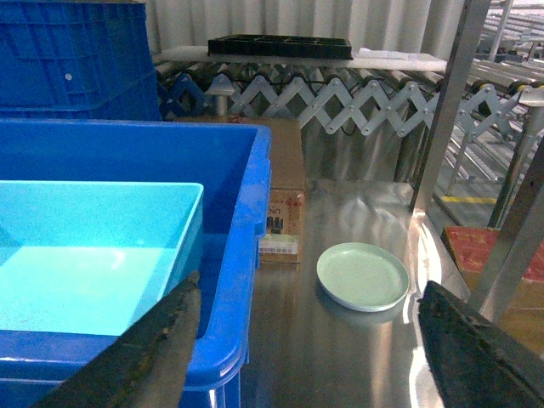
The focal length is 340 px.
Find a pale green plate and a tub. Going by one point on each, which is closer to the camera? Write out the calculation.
Pale green plate: at (363, 276), depth ≈ 73.7 cm
Tub: at (93, 247), depth ≈ 49.7 cm
Comparison: 49.7 < 73.7
Closer to the camera: tub
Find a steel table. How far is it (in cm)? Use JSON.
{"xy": [340, 358], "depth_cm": 56.6}
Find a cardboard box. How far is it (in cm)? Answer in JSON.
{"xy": [281, 204], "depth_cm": 70.0}
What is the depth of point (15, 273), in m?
0.45
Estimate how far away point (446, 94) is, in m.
0.79
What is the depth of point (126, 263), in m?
0.47
